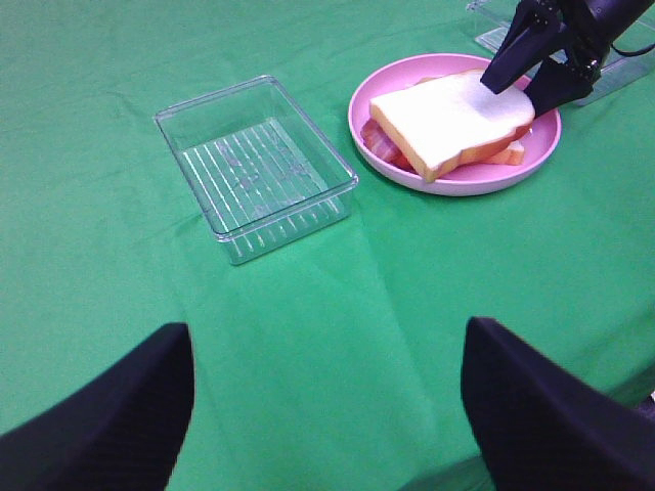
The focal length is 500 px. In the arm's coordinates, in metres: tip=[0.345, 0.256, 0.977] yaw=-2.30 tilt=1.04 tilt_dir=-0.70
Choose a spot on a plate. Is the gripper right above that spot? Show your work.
Plate: pixel (478, 178)
Where the gripper would land: below the picture
Error right in the picture ≈ 0.140 m
Error up in the picture ≈ 0.287 m
Picture right, in the arm's axes = (cos(yaw), sin(yaw)) = (cos(-2.30), sin(-2.30)) = (-0.666, -0.746)
Picture up, in the arm's axes = (-sin(yaw), cos(yaw)) = (0.746, -0.666)
Move = error right × picture right + error up × picture up = 0.140 × (-0.666, -0.746) + 0.287 × (0.746, -0.666) = (0.121, -0.296) m
Goal = tip + move = (0.345, 0.256) + (0.121, -0.296) = (0.466, -0.040) m
Length of the move = √(0.121² + (-0.296)²) = 0.320 m
Lined up (within 0.02 m)? 0.320 ≥ 0.02, so no
